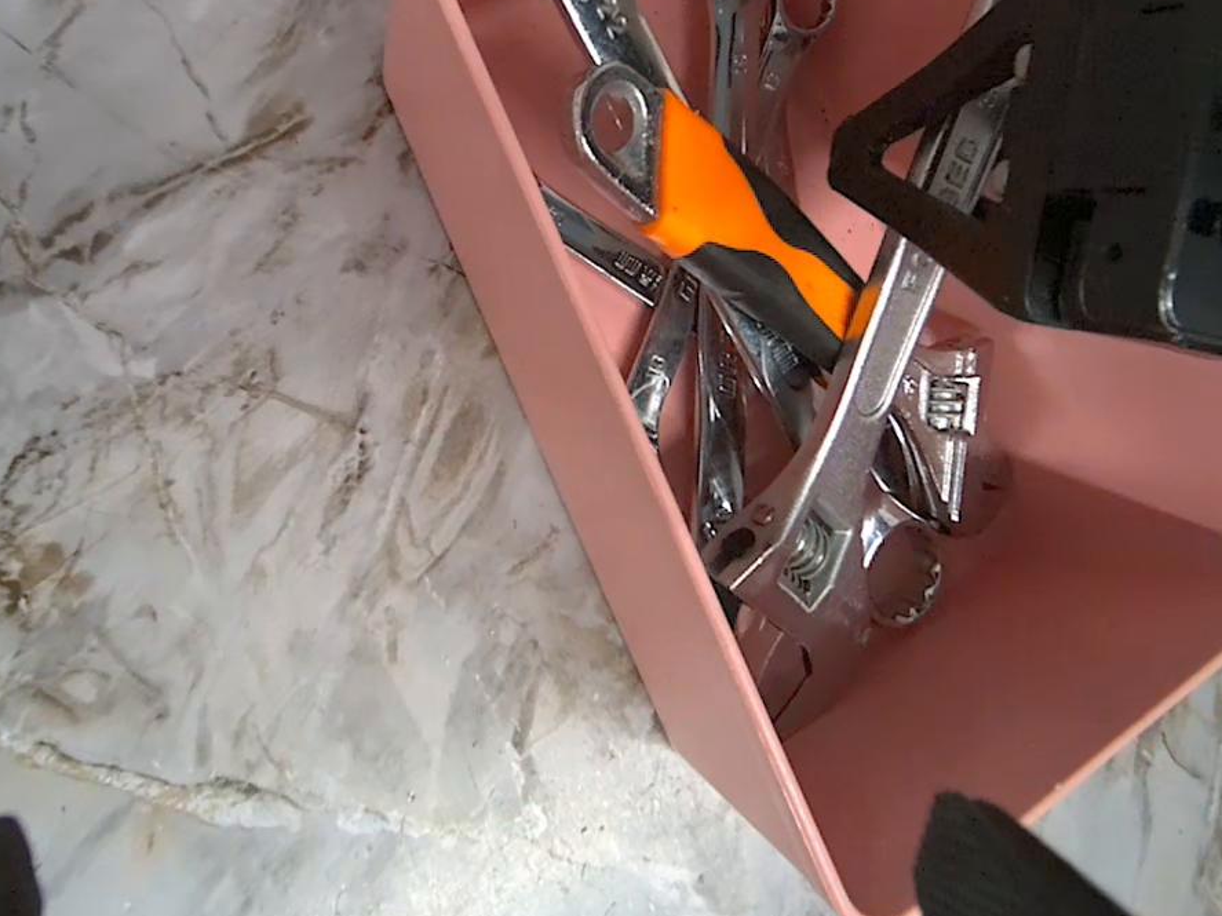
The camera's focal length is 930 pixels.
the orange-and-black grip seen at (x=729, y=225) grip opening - 26 millimeters
